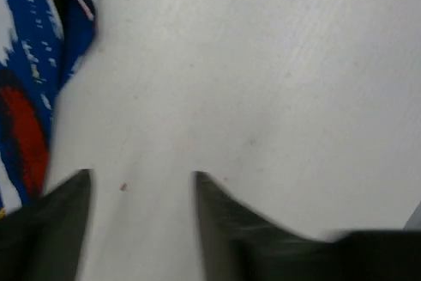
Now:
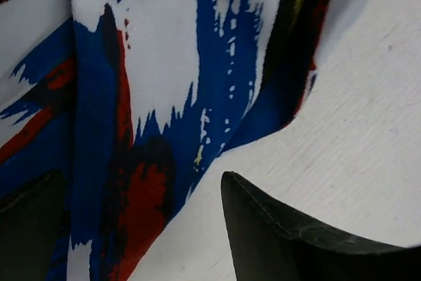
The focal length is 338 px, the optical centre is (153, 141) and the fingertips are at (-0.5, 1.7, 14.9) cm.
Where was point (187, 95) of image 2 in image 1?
[9, 37]
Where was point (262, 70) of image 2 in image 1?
[53, 0]
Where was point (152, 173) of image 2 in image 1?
[10, 92]
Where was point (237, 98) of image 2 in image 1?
[45, 26]
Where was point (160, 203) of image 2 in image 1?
[33, 112]
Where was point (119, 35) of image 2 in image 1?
out of view
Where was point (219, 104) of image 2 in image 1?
[33, 34]
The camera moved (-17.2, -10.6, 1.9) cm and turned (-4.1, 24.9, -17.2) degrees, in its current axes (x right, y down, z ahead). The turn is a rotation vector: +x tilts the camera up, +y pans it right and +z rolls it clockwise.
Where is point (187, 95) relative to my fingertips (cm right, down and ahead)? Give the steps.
Match in image 1: (9, 37)
Lens distortion: small
Without the rotation = (9, 37) rotated by (4.1, -24.9, 17.2) degrees = (-165, -112)
Disparity in x = -165 - 187 = -352 px
Pixels from centre = -165 - 153 = -318 px
Depth = (focal length · move right - pixels from centre · move ahead) / disparity = (338 · (-17.2) - (-318) · 1.9) / (-352) = (-5813.6 - (-604.2)) / (-352) = -5209.4 / (-352) = 14.8 cm
Right of the camera = (x - centre x) · depth / focal length = (187 - 153) · 14.8 / 338 = 1.5 cm
Down from the camera = (y - centre y) · depth / focal length = (95 - 141) · 14.8 / 338 = -2.0 cm
From the fingertips = (right, down, depth) - fingertips = (1.5, -2.0, 14.8) - (-0.5, 1.7, 14.9) = (2.0, -3.7, -0.1) cm
Between the fingers? no
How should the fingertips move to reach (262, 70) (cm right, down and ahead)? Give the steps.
Match in image 1: (53, 0)
Lens distortion: small
Without the rotation = (53, 0) rotated by (4.1, -24.9, 17.2) degrees = (-79, -124)
Disparity in x = -79 - 262 = -341 px
Pixels from centre = -79 - 153 = -232 px
Depth = (focal length · move right - pixels from centre · move ahead) / disparity = (338 · (-17.2) - (-232) · 1.9) / (-341) = (-5813.6 - (-440.8)) / (-341) = -5372.8 / (-341) = 15.8 cm
Right of the camera = (x - centre x) · depth / focal length = (262 - 153) · 15.8 / 338 = 5.1 cm
Down from the camera = (y - centre y) · depth / focal length = (70 - 141) · 15.8 / 338 = -3.3 cm
From the fingertips = (right, down, depth) - fingertips = (5.1, -3.3, 15.8) - (-0.5, 1.7, 14.9) = (5.6, -5.0, 0.9) cm
Between the fingers? no
